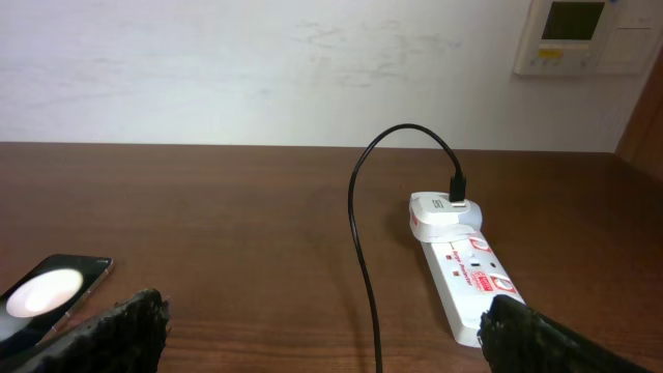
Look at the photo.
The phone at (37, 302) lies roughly 0.332 m from the fingertips.
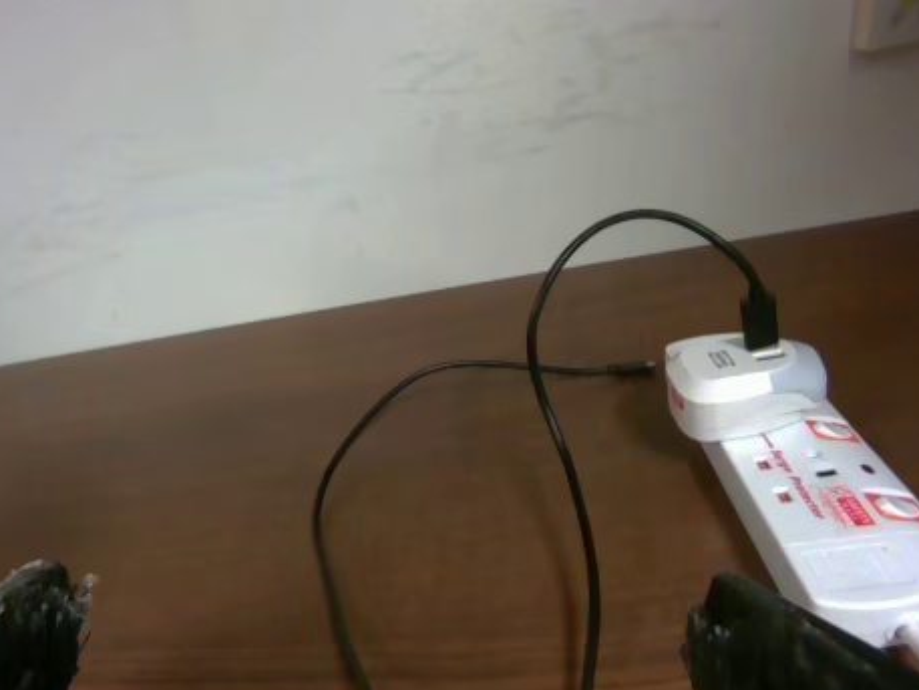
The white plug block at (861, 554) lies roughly 0.245 m from the fingertips.
